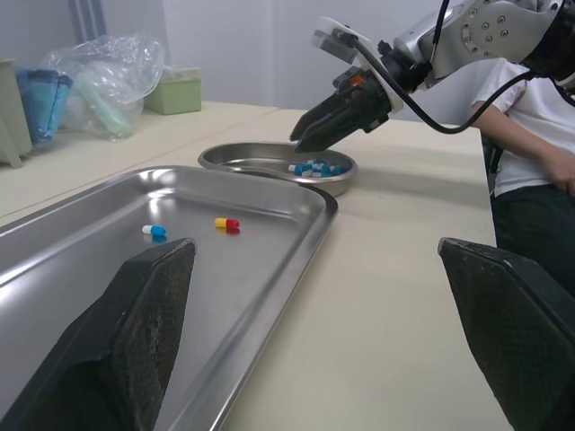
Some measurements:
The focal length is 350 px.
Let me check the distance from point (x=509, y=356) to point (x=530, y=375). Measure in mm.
About 6 mm.
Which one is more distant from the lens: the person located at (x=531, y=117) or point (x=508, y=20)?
The person located at (x=531, y=117).
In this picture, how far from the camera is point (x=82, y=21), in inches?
About 40.0 in.
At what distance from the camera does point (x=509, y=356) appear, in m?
About 0.072 m.
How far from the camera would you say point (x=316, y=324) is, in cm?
About 19.8 cm.
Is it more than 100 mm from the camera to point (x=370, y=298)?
Yes.
